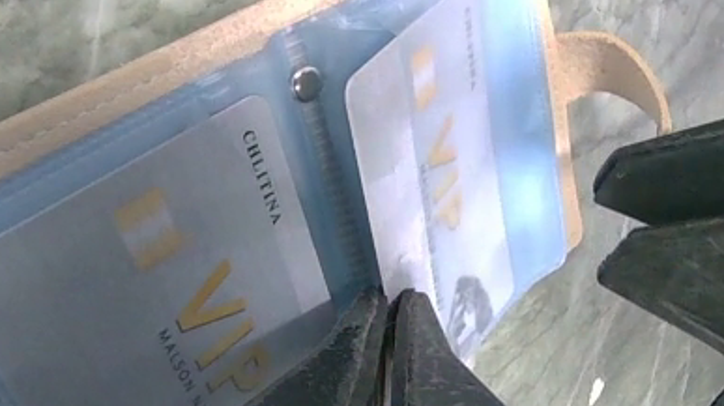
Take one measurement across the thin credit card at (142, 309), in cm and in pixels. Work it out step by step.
Physical size: about 5.4 cm
Endpoints: (4, 387), (304, 219)
Size in pixels = sqrt((304 - 4)^2 + (387 - 219)^2) = 344 px
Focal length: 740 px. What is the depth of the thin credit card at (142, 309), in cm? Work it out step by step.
Distance = focal length * physical size / size in pixels = 740 * 5.4 / 344 = 11.6 cm
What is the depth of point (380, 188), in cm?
14.0
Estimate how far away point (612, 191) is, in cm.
17.1
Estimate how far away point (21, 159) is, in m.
0.10
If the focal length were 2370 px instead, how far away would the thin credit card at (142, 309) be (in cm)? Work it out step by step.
Distance = focal length * physical size / size in pixels = 2370 * 5.4 / 344 = 37.2 cm
